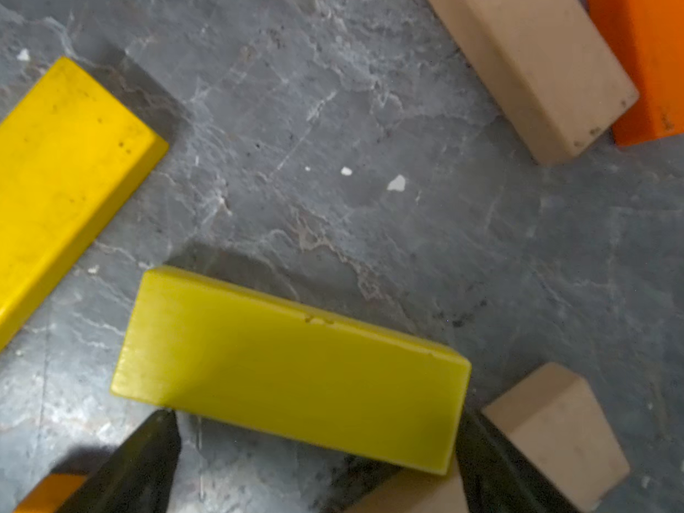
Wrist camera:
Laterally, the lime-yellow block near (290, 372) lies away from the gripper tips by 0.9 cm to the left.
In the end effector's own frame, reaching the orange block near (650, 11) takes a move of 9.6 cm to the right, 9.0 cm up and 6.1 cm forward.
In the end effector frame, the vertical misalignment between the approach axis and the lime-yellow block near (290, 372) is 1.4 cm up.
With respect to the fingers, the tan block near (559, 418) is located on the right.
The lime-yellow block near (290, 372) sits 9.2 cm from the camera.
